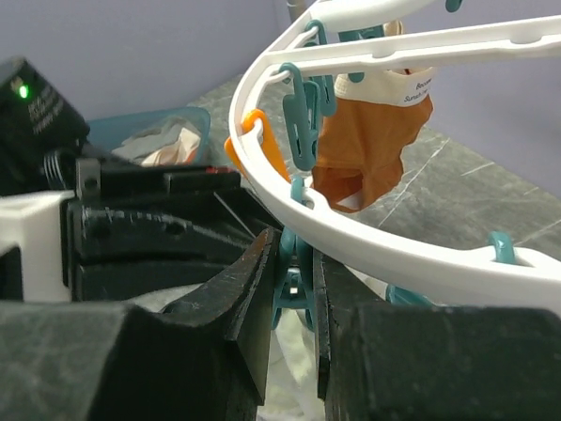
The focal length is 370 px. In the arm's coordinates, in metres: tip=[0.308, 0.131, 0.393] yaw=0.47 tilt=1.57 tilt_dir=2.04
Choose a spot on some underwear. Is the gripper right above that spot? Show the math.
Underwear: at (382, 111)
Where the gripper would land: (294, 239)
Offset right in the image ~ 0.052 m
Offset up in the image ~ 0.154 m
Image right, in the arm's axes = (cos(yaw), sin(yaw)) = (cos(0.47), sin(0.47)) = (0.892, 0.453)
Image up, in the arm's axes = (-sin(yaw), cos(yaw)) = (-0.453, 0.892)
Move = offset right * image right + offset up * image up = 0.052 * (0.892, 0.453) + 0.154 * (-0.453, 0.892) = (-0.023, 0.161) m
Target = tip + move = (0.308, 0.131) + (-0.023, 0.161) = (0.285, 0.292) m
Length of the move = sqrt((-0.023)**2 + 0.161**2) = 0.163 m
Lined up (within 0.02 m)? 0.163 >= 0.02, so no
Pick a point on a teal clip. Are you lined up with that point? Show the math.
Teal clip: at (302, 103)
Where the gripper would land: (294, 239)
Offset right in the image ~ 0.001 m
Offset up in the image ~ 0.087 m
Image right, in the arm's axes = (cos(yaw), sin(yaw)) = (cos(0.47), sin(0.47)) = (0.892, 0.453)
Image up, in the arm's axes = (-sin(yaw), cos(yaw)) = (-0.453, 0.892)
Move = offset right * image right + offset up * image up = 0.001 * (0.892, 0.453) + 0.087 * (-0.453, 0.892) = (-0.039, 0.078) m
Target = tip + move = (0.308, 0.131) + (-0.039, 0.078) = (0.269, 0.209) m
Length of the move = sqrt((-0.039)**2 + 0.078**2) = 0.087 m
Lined up (within 0.02 m)? 0.087 >= 0.02, so no
